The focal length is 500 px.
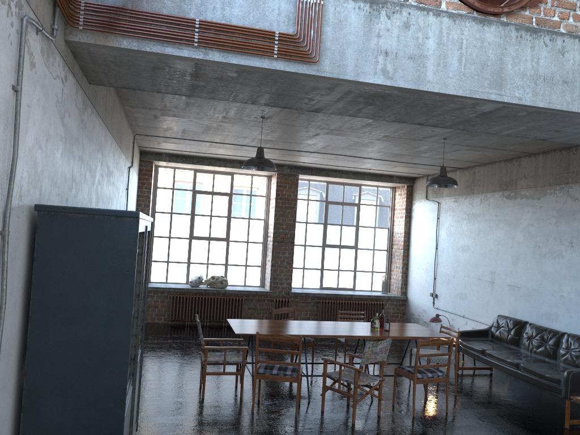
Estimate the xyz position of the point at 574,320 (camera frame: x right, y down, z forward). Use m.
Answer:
(4.30, 1.56, 7.61)

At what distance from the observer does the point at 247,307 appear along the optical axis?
1201 cm

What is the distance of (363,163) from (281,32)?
7664 millimetres

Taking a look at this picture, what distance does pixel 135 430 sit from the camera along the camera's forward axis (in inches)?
198

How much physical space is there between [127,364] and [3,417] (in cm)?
66

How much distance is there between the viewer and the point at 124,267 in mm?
2922

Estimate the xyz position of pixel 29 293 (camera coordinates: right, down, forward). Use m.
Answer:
(-1.54, 0.45, 2.96)

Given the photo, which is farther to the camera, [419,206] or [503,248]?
[419,206]

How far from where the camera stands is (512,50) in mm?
4169

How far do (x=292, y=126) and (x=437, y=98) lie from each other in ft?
12.6

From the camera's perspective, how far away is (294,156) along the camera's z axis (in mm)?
10773

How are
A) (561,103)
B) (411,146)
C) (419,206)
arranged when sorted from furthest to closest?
(419,206) > (411,146) > (561,103)

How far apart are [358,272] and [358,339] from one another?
6013 millimetres

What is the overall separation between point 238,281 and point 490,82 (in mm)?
9522

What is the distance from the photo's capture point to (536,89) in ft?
13.8

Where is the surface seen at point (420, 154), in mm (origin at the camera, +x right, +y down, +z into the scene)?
(2490, -1194, 9579)

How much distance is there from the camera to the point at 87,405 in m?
2.86

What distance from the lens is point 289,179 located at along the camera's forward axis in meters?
12.3

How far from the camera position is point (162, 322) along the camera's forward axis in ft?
37.9

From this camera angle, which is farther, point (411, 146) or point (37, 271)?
point (411, 146)

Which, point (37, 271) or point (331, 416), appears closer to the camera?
point (37, 271)

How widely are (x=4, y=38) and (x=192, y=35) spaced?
1486 millimetres

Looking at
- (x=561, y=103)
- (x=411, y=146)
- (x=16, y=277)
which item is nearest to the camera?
(x=16, y=277)
